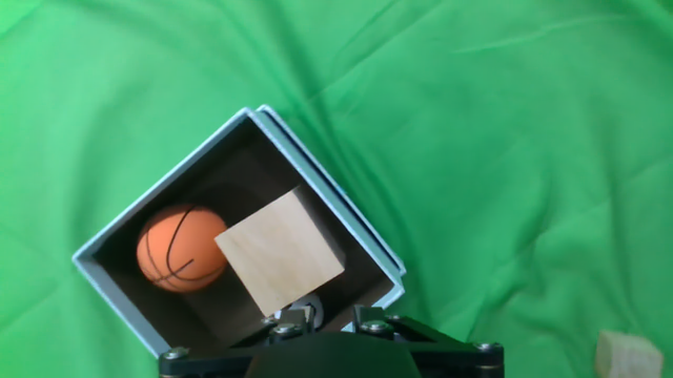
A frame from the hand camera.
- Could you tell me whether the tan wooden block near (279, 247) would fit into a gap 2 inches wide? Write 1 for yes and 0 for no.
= 0
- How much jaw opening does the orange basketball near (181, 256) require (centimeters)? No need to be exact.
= 5
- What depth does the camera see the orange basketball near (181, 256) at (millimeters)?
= 301
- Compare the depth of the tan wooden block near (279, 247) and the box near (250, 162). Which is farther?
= box
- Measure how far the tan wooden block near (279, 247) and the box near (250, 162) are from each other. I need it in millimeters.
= 86
